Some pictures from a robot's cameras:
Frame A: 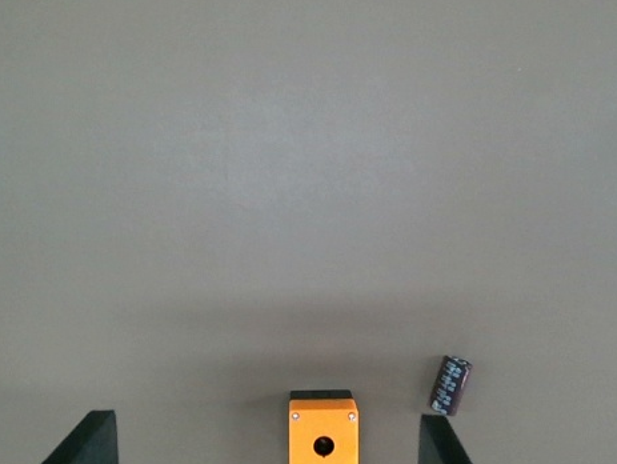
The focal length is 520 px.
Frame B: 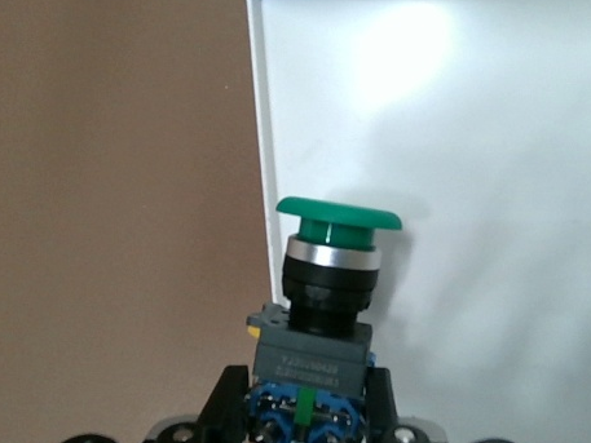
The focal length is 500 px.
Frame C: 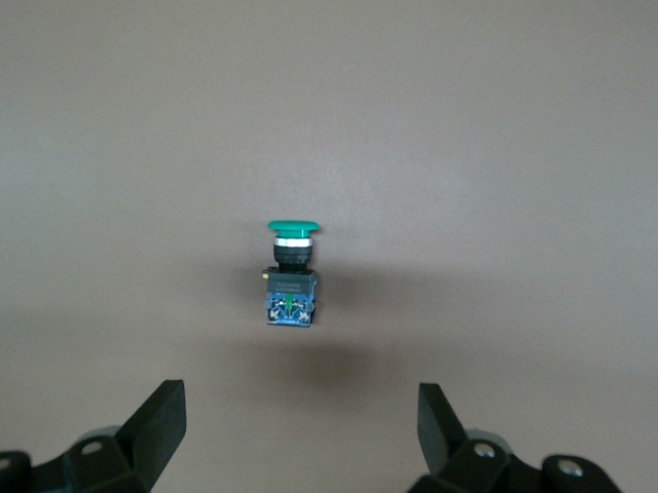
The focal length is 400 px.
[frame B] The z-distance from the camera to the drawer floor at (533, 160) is 6.7 in.
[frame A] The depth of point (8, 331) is 22.8 in.
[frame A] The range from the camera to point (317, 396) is 22.5 in.
